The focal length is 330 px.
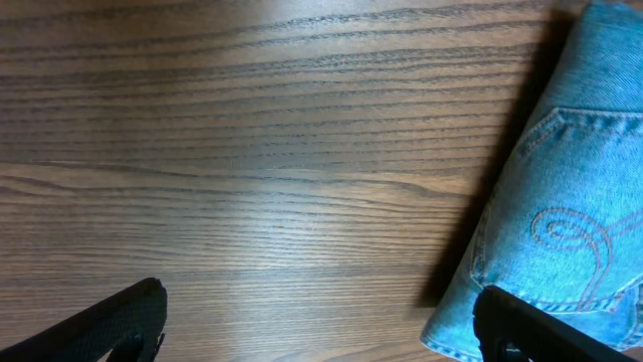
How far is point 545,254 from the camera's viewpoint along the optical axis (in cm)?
18.4

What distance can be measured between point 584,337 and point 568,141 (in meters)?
0.134

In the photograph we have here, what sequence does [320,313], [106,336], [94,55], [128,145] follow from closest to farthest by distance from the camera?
[106,336]
[94,55]
[128,145]
[320,313]

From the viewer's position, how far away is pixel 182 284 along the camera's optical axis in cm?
20.7

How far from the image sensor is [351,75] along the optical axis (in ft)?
0.526

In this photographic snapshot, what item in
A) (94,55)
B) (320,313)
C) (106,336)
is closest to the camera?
(106,336)

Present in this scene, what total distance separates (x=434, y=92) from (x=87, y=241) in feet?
0.679

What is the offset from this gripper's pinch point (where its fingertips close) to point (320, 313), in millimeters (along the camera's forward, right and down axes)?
(148, 0, 64)

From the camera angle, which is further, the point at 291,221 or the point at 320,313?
the point at 320,313

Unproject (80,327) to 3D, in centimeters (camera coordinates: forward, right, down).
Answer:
(6.4, -4.8, 2.9)

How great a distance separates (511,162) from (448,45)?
77 millimetres

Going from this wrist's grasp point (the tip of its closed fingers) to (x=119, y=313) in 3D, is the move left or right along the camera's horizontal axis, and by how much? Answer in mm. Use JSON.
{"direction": "left", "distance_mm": 46}

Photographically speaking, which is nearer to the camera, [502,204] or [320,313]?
[502,204]

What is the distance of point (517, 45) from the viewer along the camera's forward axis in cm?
16.7

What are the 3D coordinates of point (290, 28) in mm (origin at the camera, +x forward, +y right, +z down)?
(145, -14, -69)

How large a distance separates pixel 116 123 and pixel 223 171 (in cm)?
5.4

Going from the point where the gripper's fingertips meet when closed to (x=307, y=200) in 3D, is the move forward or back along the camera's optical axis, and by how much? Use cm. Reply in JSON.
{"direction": "forward", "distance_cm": 9.7}

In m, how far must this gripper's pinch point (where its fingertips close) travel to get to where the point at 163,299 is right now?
0.046

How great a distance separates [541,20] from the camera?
0.534ft

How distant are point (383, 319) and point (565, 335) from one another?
0.212 m

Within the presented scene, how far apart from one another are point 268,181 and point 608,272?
0.670 feet

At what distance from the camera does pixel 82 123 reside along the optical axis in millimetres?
150

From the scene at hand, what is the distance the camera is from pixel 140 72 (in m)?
0.144

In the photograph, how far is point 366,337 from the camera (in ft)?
0.880

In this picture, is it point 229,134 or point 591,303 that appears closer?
point 229,134

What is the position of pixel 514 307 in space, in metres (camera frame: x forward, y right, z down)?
(0.078, 0.046, 0.030)

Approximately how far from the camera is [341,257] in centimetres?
21.9
